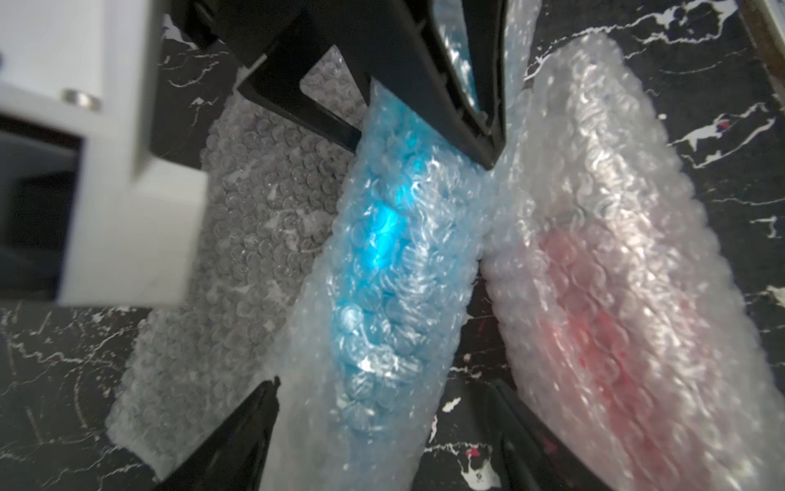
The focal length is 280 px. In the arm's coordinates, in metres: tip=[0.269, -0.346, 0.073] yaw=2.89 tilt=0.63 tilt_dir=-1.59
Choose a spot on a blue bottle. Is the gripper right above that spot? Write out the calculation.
Blue bottle: at (381, 263)
Where the gripper would land: (385, 391)
Offset right in the image ~ 0.000 m
Offset up in the image ~ 0.042 m
Image right, in the arm's axes = (cos(yaw), sin(yaw)) = (cos(2.89), sin(2.89)) = (-0.969, 0.249)
Image up, in the arm's axes = (-sin(yaw), cos(yaw)) = (-0.249, -0.969)
Move = offset right * image right + offset up * image up = 0.000 * (-0.969, 0.249) + 0.042 * (-0.249, -0.969) = (-0.010, -0.041) m
Goal = tip + move = (0.269, -0.346) + (-0.010, -0.041) = (0.259, -0.387) m
Length of the move = sqrt((-0.010)**2 + (-0.041)**2) = 0.042 m
Lined up (within 0.02 m)? 0.042 >= 0.02, so no
